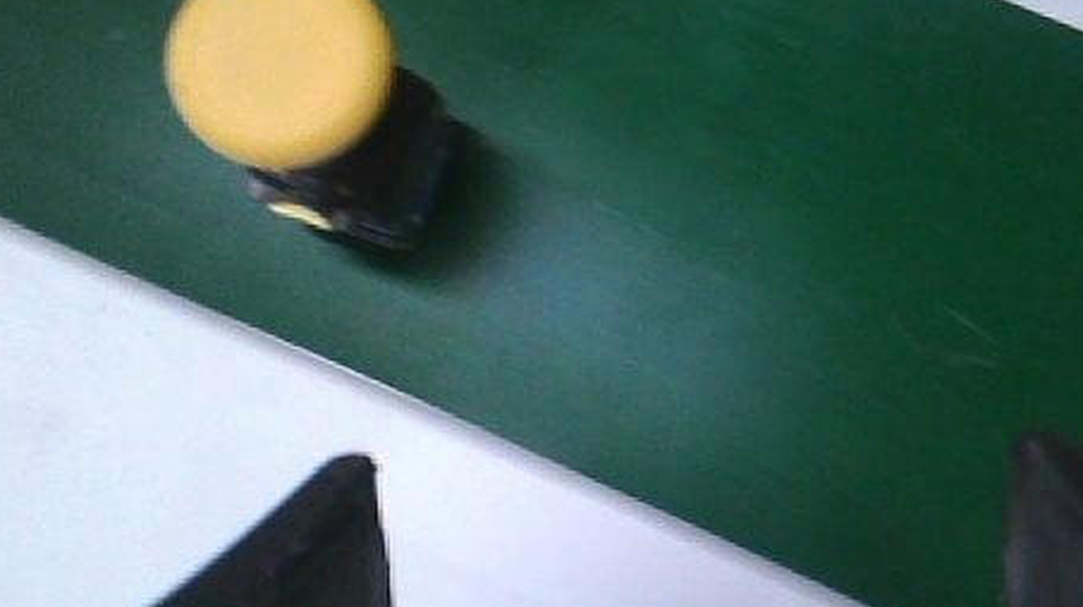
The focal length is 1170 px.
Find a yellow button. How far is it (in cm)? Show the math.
Position in the image: (278, 51)
Opposite edges: (166, 63), (393, 63)
Size in the image = 393 − 166 = 227 px
True size ≈ 3.9 cm
Distance from the camera = focal length × true size ÷ size in the image = 1170 × 3.9 ÷ 227 = 20.1 cm
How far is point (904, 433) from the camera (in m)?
0.268
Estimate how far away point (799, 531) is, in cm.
26.2
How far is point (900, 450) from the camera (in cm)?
26.7
